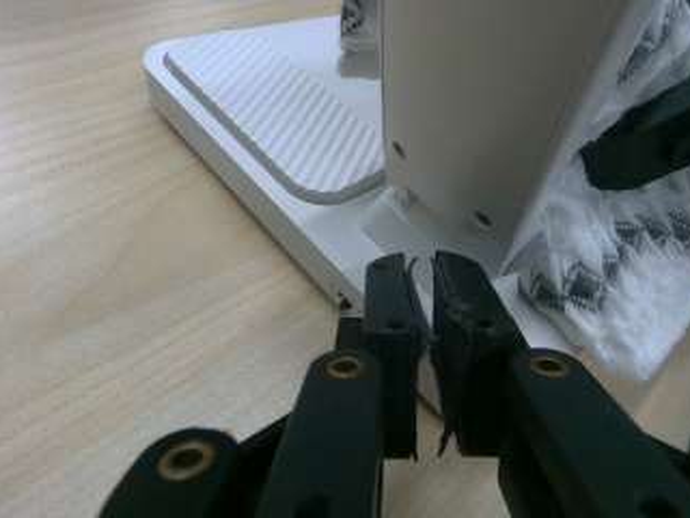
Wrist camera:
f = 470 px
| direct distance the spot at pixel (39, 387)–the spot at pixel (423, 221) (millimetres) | 95 |
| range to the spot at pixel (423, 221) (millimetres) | 102 |
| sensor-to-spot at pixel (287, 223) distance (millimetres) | 132 |
